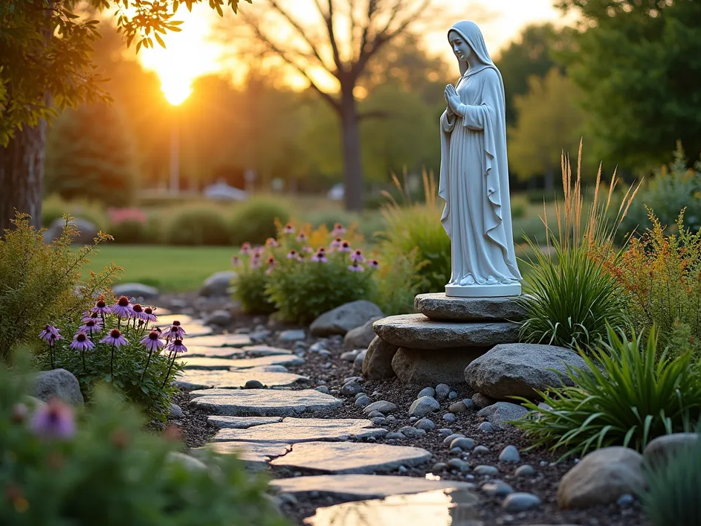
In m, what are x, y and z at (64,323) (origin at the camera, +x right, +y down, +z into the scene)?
(-1.77, 0.37, 4.89)

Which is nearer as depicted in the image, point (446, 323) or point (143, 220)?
point (446, 323)

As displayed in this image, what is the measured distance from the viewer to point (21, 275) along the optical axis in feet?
15.7

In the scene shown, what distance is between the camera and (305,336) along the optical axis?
8770 mm

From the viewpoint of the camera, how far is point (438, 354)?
5793 millimetres

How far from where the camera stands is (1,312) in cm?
466

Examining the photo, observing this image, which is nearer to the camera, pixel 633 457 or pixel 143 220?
pixel 633 457

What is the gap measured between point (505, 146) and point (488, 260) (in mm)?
803

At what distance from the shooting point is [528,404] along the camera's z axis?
13.7 feet

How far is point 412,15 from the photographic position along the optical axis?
2319 cm

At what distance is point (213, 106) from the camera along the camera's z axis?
55.9 m

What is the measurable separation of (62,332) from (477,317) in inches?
107

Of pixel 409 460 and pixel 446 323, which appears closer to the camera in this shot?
pixel 409 460

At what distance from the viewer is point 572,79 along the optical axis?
1804cm

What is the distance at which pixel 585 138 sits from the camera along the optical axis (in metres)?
30.3

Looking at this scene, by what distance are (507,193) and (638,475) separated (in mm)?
2617

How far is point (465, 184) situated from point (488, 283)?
0.72 meters

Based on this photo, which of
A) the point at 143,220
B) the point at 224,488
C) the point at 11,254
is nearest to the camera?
the point at 224,488

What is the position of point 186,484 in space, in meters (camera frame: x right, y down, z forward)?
(-0.48, 0.65, 2.32)

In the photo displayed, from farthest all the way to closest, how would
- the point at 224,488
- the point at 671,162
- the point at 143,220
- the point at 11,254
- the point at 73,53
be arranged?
the point at 143,220
the point at 671,162
the point at 73,53
the point at 11,254
the point at 224,488

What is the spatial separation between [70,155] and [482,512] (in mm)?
32533

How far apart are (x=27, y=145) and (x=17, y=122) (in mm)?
2138

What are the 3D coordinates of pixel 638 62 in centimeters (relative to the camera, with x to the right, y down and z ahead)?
(581, -405, 1601)
